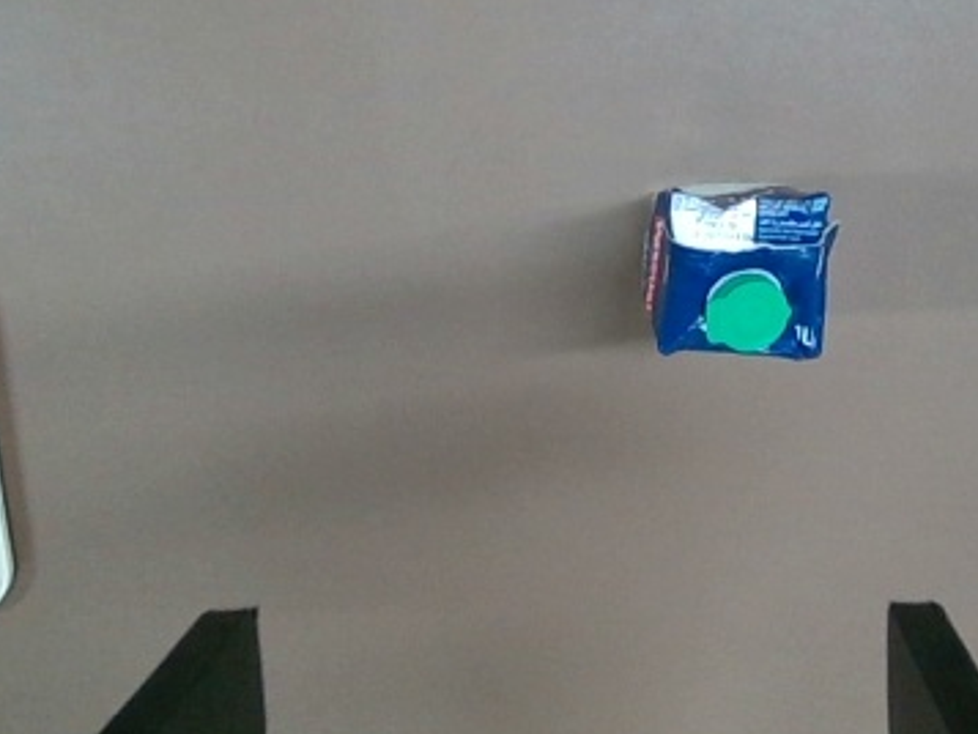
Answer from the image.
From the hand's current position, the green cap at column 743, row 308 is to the right.
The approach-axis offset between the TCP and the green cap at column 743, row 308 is ten inches.
